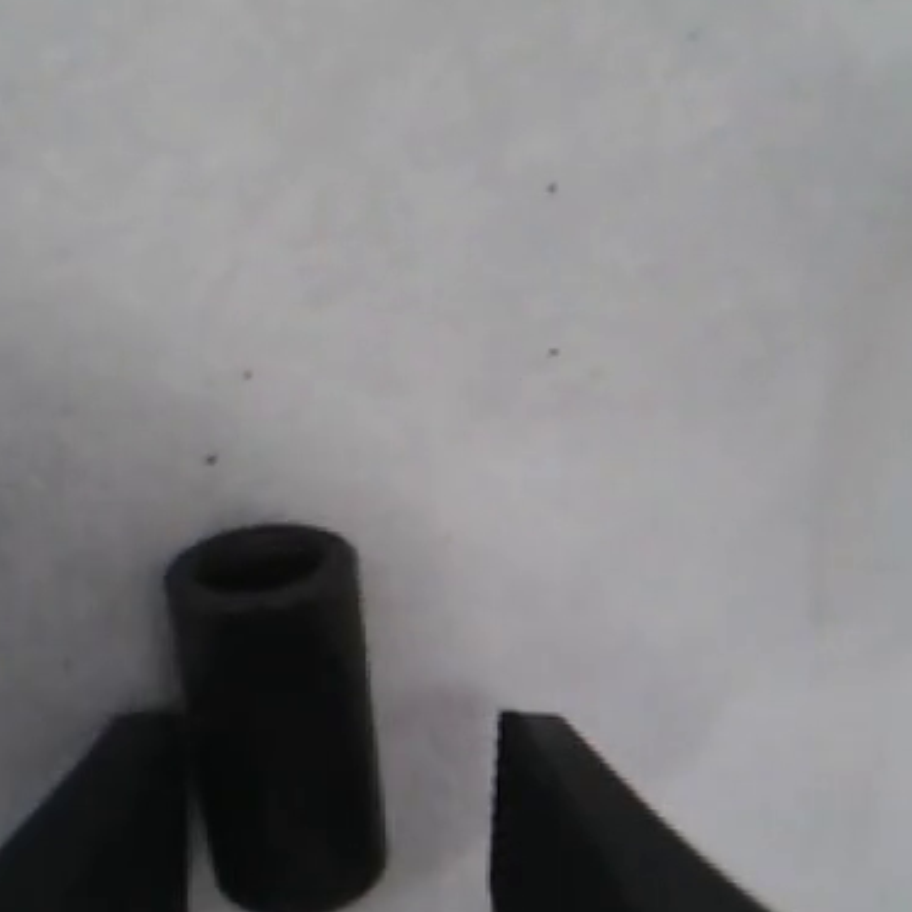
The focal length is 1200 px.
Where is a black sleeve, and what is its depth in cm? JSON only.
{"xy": [276, 720], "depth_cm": 10.8}
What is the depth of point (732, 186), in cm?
12.7
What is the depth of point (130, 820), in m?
0.093
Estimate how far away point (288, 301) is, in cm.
11.3
